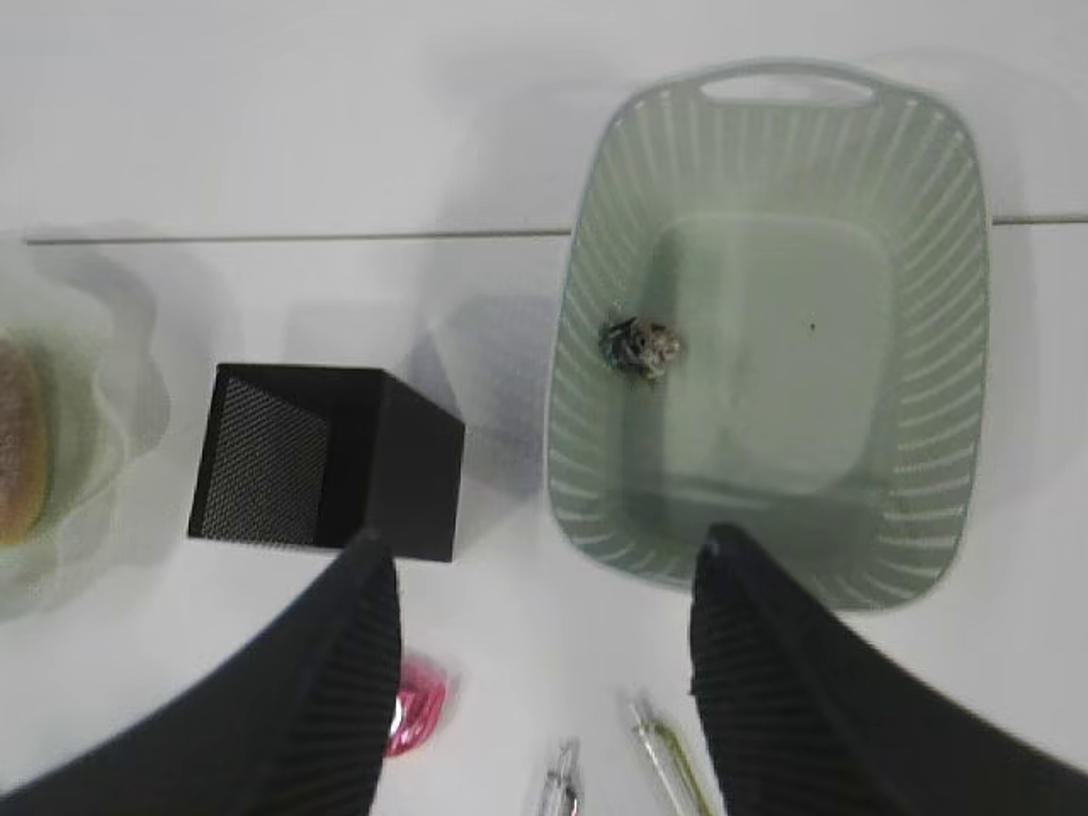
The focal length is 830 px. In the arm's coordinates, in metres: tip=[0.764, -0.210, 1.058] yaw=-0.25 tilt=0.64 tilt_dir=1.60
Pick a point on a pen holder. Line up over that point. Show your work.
Pen holder: at (318, 454)
Spot straight below the gripper: (649, 536)
Error right in the image ≈ -0.158 m
Error up in the image ≈ 0.041 m
Image right, in the arm's axes = (cos(yaw), sin(yaw)) = (cos(-0.25), sin(-0.25)) = (0.969, -0.247)
Image up, in the arm's axes = (-sin(yaw), cos(yaw)) = (0.247, 0.969)
Move = error right * image right + error up * image up = -0.158 * (0.969, -0.247) + 0.041 * (0.247, 0.969) = (-0.143, 0.079) m
Goal = tip + move = (0.764, -0.210) + (-0.143, 0.079) = (0.621, -0.131) m
Distance to move = sqrt((-0.143)^2 + 0.079^2) = 0.163 m
Lined up before the move (within 0.02 m)? 0.163 >= 0.02, so no
